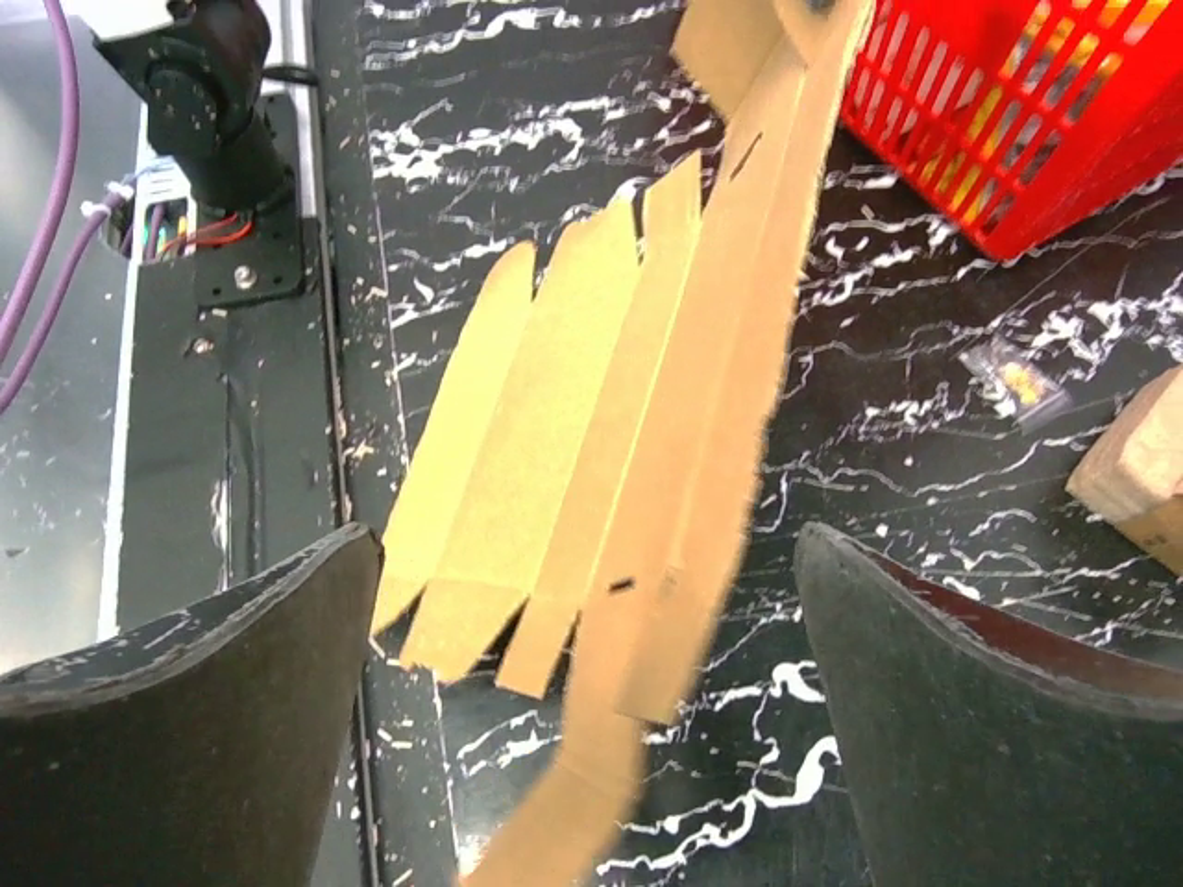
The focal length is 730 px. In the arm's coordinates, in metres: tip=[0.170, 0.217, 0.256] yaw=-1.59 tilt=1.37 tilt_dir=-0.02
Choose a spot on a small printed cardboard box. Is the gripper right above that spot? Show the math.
Small printed cardboard box: pixel (1128, 479)
Spot straight below the gripper: (594, 719)
Gap right in the picture ≈ 0.280 m
Gap up in the picture ≈ 0.110 m
Picture right, in the arm's axes = (cos(yaw), sin(yaw)) = (cos(-1.59), sin(-1.59)) = (-0.019, -1.000)
Picture up, in the arm's axes = (-sin(yaw), cos(yaw)) = (1.000, -0.019)
Move = gap right × picture right + gap up × picture up = 0.280 × (-0.019, -1.000) + 0.110 × (1.000, -0.019) = (0.105, -0.282) m
Goal = tip + move = (0.170, 0.217) + (0.105, -0.282) = (0.275, -0.065) m
Length of the move = √(0.105² + (-0.282)²) = 0.301 m
Lined up (within 0.02 m)? 0.301 ≥ 0.02, so no
